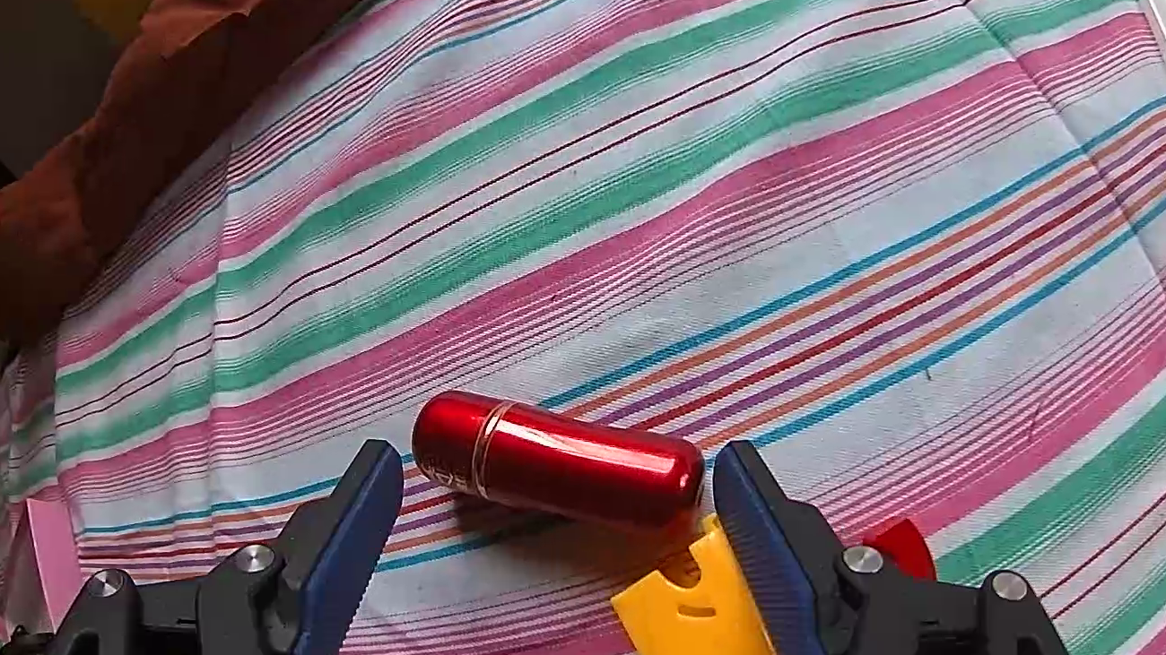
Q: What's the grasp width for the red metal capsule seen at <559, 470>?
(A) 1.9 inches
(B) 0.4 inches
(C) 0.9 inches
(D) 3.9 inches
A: (C)
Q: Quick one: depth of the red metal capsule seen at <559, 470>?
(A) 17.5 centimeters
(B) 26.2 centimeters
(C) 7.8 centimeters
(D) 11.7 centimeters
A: (D)
